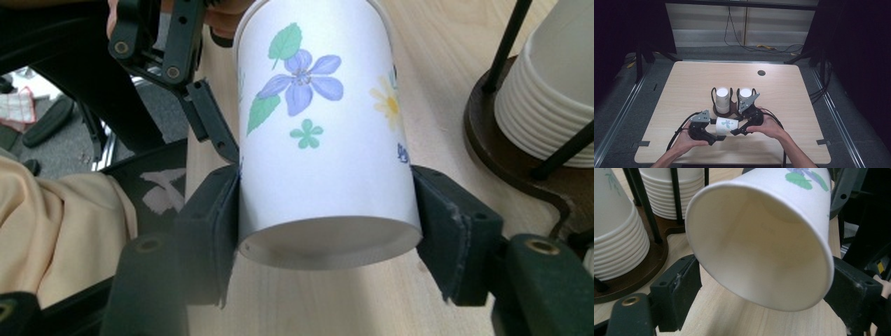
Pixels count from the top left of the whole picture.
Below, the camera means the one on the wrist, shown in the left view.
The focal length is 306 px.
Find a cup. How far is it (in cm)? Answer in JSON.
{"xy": [323, 140], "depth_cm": 7.4}
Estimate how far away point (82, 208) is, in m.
0.269
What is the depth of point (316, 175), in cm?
7.1
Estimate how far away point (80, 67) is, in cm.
35.2
